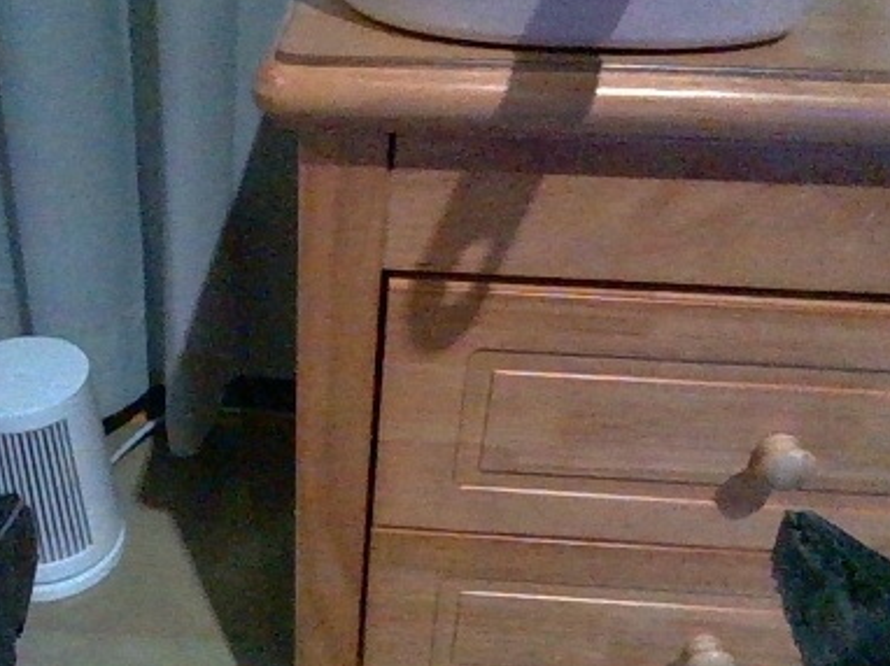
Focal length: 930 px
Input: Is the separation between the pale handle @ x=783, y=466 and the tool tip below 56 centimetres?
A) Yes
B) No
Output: A
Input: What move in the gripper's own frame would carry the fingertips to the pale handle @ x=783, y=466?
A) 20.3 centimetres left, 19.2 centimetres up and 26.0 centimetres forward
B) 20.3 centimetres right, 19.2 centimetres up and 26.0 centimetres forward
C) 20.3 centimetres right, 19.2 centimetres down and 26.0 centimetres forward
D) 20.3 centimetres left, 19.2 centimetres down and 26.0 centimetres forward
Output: C
